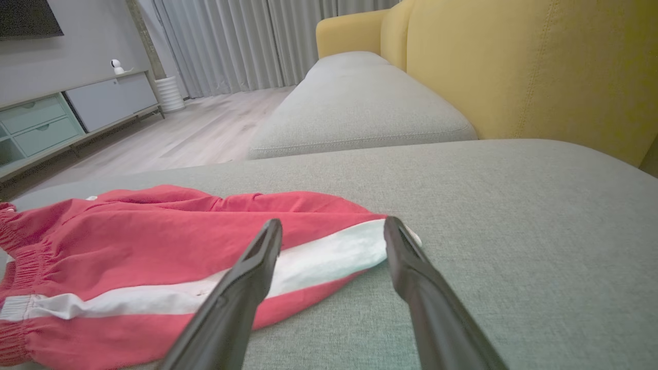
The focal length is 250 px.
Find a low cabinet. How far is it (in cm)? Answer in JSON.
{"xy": [77, 108], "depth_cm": 178.5}
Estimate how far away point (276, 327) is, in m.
0.167
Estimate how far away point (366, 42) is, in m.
2.373
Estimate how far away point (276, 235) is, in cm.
9.9
